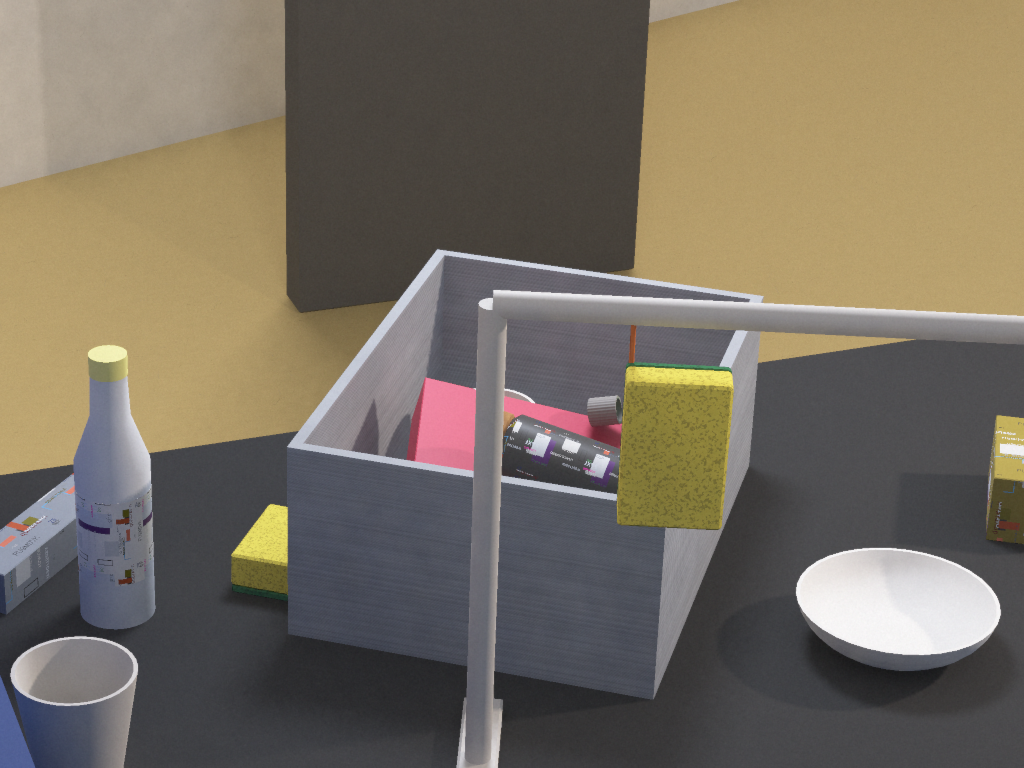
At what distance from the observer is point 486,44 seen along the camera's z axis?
4233mm

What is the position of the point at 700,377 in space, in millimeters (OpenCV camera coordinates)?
(127, -4, 1730)

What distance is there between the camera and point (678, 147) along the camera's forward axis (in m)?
5.067

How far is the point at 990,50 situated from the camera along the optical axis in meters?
5.650

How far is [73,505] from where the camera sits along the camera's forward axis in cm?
215.8

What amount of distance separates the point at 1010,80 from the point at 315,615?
3.738 metres

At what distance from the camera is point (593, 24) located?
14.075 ft

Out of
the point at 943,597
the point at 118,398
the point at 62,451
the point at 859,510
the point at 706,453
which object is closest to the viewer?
the point at 706,453

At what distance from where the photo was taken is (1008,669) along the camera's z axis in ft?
6.727

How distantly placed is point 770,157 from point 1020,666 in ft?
10.030

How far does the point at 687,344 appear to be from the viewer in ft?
7.523

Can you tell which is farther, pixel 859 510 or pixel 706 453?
pixel 859 510

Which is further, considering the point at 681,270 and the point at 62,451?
the point at 681,270

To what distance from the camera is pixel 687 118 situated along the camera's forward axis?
5.212 m

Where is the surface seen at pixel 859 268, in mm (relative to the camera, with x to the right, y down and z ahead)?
(618, -205, 4573)

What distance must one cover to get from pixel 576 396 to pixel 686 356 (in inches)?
4.49

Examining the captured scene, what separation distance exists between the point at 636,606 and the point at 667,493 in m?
0.228
